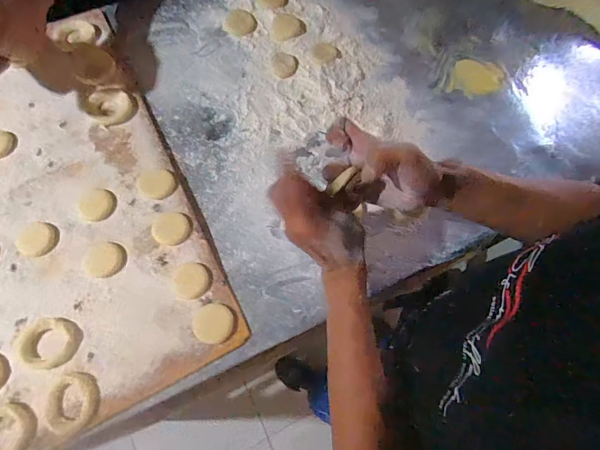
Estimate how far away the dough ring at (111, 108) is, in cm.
55.6
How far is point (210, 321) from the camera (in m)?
0.448
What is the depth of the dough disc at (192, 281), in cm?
46.9
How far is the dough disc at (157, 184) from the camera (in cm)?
51.4
